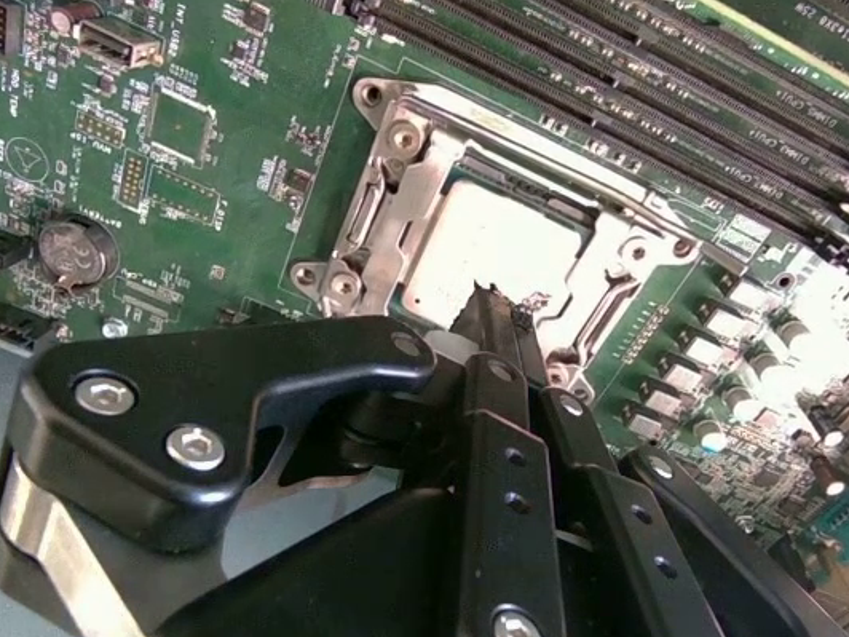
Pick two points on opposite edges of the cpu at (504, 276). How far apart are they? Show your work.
True size ≈ 4.3 cm
Opposite edges: (426, 237), (560, 304)
Size in pixels = sqrt((560 - 426)^2 + (304 - 237)^2) = 150 px
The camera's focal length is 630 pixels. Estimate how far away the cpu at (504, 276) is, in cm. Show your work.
Distance = focal length * true size / size in pixels = 630 * 4.3 / 150 = 18.1 cm
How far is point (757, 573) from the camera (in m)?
0.099
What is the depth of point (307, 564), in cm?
6.9
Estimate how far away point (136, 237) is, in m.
0.189
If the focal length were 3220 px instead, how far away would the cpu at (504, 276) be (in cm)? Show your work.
Distance = focal length * true size / size in pixels = 3220 * 4.3 / 150 = 92.3 cm
